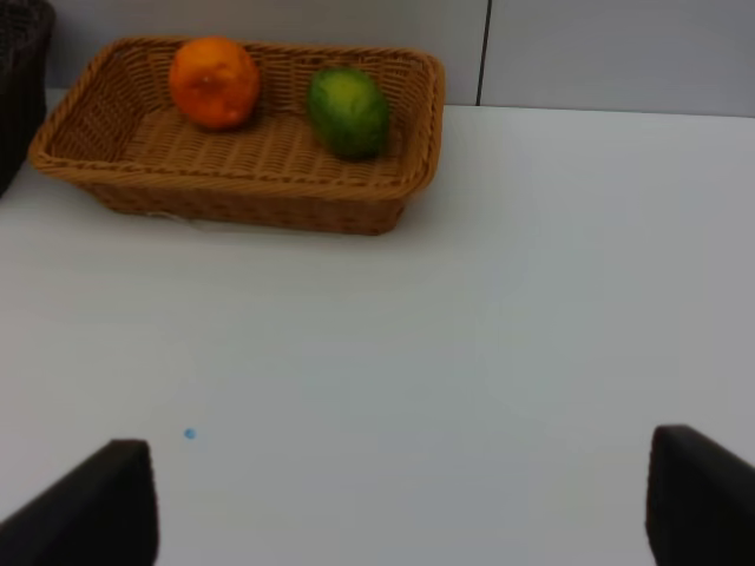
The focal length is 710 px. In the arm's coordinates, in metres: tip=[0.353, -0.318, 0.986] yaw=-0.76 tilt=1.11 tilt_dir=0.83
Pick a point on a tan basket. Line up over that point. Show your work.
Tan basket: at (236, 198)
Going straight down, the gripper lands: below the picture
Gap right in the picture ≈ -0.113 m
Gap up in the picture ≈ 0.334 m
Picture right, in the arm's axes = (cos(yaw), sin(yaw)) = (cos(-0.76), sin(-0.76)) = (0.725, -0.689)
Picture up, in the arm's axes = (-sin(yaw), cos(yaw)) = (0.689, 0.725)
Move = gap right × picture right + gap up × picture up = -0.113 × (0.725, -0.689) + 0.334 × (0.689, 0.725) = (0.148, 0.320) m
New position = tip + move = (0.353, -0.318) + (0.148, 0.320) = (0.501, 0.002) m
Distance to move = √(0.148² + 0.320²) = 0.353 m
Already lined up (within 0.02 m)? 0.353 ≥ 0.02, so no
